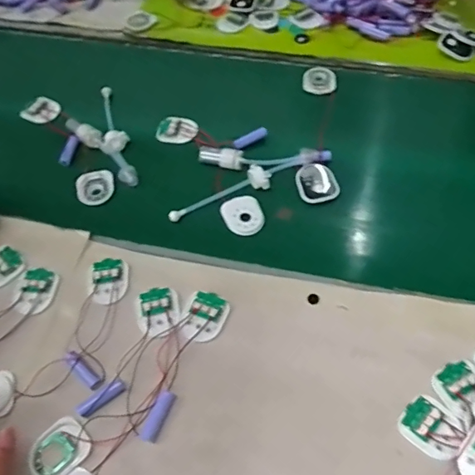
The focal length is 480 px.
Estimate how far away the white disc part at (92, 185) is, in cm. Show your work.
Edge pixels: (75, 187), (115, 187)
Actual size ≈ 5.6 cm
Size in the image = 115 - 75 = 40 px
Depth = focal length × actual size / size in the image = 480 × 5.6 / 40 = 67.2 cm
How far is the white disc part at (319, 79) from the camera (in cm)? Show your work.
Edge pixels: (301, 80), (337, 80)
Actual size ≈ 5.6 cm
Size in the image = 337 - 301 = 36 px
Depth = focal length × actual size / size in the image = 480 × 5.6 / 36 = 74.7 cm
